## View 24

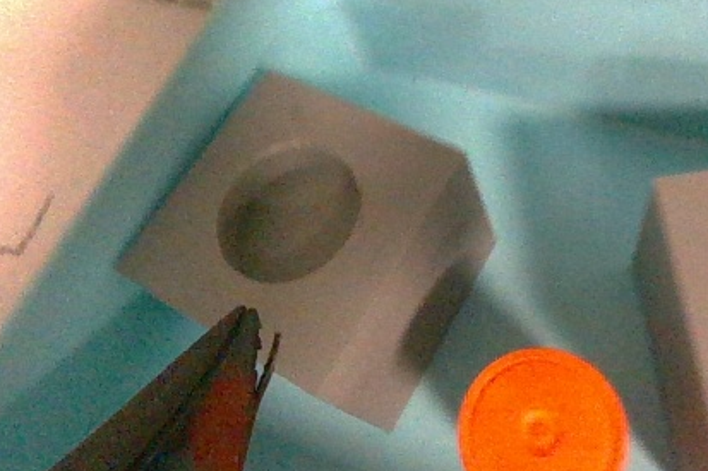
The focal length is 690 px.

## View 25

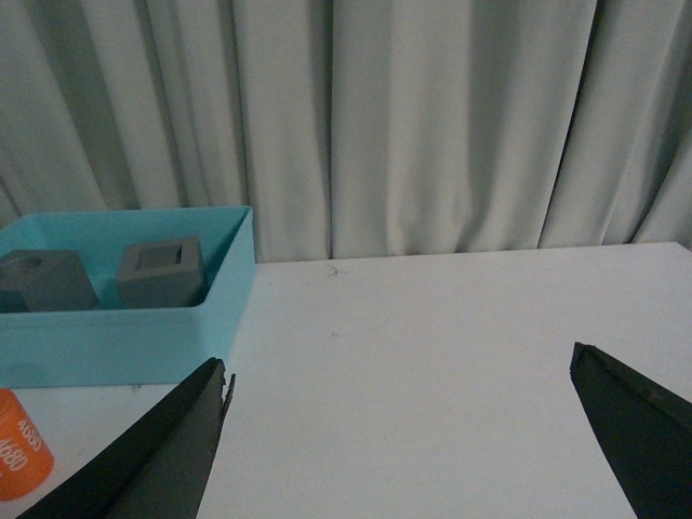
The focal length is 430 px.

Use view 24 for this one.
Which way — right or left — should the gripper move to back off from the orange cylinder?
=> Left
